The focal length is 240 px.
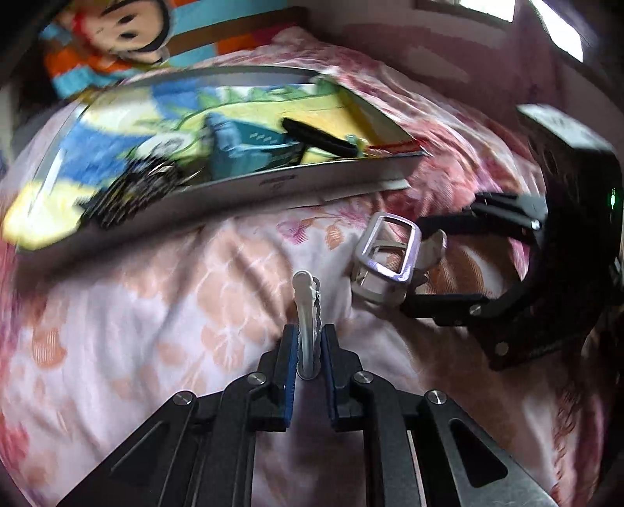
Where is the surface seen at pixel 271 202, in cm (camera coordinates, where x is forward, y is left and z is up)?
(15.2, 2.4, 4.5)

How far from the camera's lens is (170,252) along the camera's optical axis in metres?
0.119

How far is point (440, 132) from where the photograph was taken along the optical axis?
25.1 cm

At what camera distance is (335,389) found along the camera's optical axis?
2.91 inches

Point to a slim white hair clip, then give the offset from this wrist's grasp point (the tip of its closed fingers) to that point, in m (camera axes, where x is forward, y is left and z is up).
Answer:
(306,312), offset (-0.013, 0.001, 0.015)

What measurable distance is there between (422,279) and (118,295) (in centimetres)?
17.4

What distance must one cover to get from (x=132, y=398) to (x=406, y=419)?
0.362 feet

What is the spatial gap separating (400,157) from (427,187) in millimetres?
45

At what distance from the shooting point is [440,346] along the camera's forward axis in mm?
122

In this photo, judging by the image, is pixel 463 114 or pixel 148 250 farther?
pixel 463 114

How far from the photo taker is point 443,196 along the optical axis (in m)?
0.183

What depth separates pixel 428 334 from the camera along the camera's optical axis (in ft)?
0.420

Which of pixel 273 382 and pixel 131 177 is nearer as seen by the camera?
pixel 273 382

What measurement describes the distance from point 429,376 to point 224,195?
0.153 metres

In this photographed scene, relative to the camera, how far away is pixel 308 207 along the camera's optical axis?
17.0 centimetres

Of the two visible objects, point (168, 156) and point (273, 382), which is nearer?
point (273, 382)

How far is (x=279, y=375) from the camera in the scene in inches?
3.10

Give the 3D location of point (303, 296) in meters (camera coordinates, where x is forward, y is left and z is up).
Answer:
(0.119, 0.003, -0.012)
